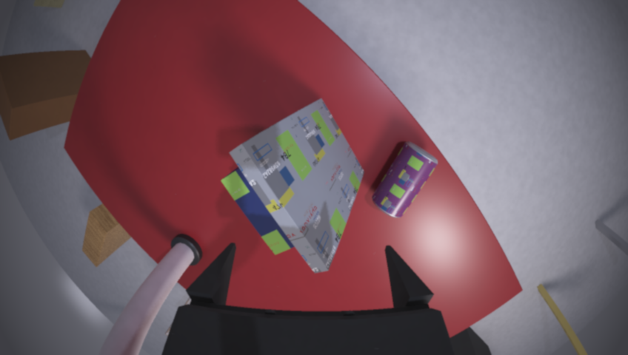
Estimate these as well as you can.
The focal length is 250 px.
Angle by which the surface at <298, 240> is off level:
13°
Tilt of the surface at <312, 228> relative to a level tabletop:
77°
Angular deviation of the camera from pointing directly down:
22°
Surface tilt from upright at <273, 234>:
90°
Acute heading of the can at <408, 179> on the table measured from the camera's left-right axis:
64°
